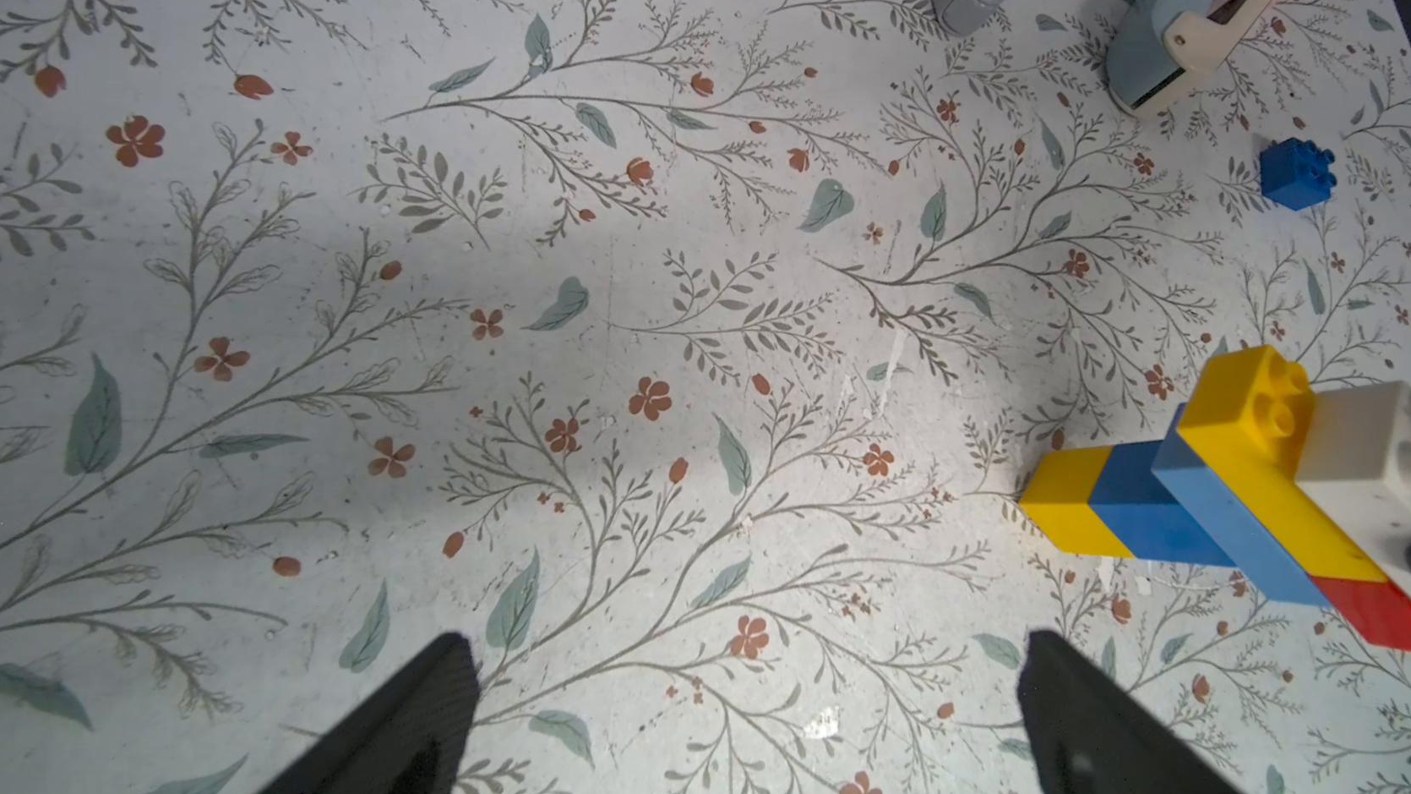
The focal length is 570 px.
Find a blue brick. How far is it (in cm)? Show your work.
Pixel: (1293, 166)
Edge pixels: (1294, 138), (1300, 209)
Size in pixels = √((1300 - 1294)² + (209 - 138)²) = 71 px
Physical size ≈ 4.3 cm
Depth = focal length × physical size / size in pixels = 570 × 4.3 / 71 = 34.5 cm
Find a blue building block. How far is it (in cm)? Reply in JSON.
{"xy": [1141, 511], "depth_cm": 21.8}
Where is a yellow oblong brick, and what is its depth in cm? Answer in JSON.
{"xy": [1057, 508], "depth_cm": 25.2}
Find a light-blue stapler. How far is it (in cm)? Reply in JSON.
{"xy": [1197, 8], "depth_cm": 33.4}
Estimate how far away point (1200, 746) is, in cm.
27.4
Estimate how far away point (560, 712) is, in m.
0.200
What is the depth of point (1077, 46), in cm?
35.1
